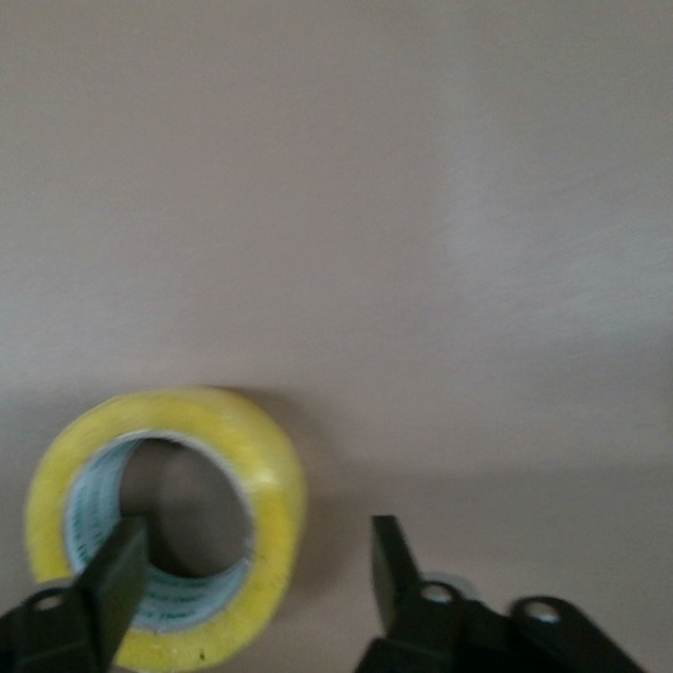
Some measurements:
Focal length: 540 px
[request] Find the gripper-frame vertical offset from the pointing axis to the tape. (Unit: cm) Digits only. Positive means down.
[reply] 4.5
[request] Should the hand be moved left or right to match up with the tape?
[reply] left
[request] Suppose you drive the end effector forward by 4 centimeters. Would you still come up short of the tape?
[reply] no
